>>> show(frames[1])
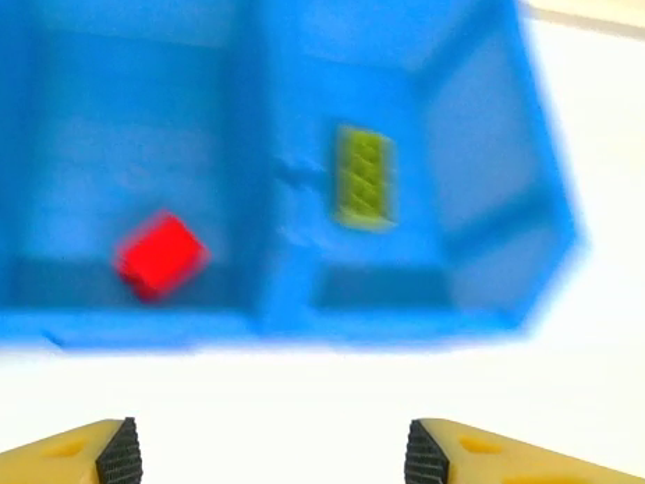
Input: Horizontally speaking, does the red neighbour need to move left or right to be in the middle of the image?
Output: right
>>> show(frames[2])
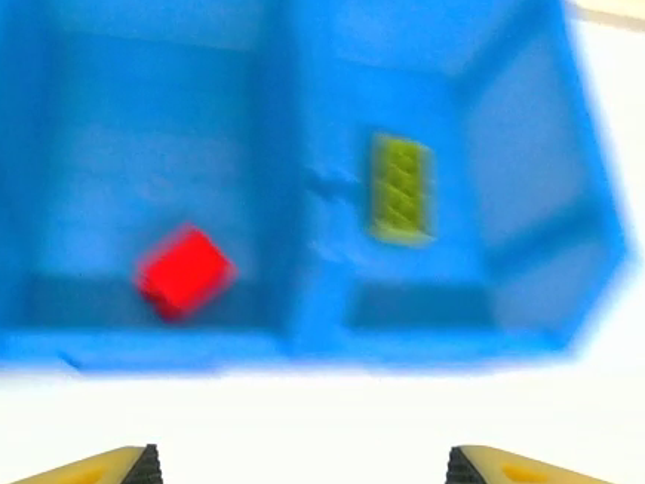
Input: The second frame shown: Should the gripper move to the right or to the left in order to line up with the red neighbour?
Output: left
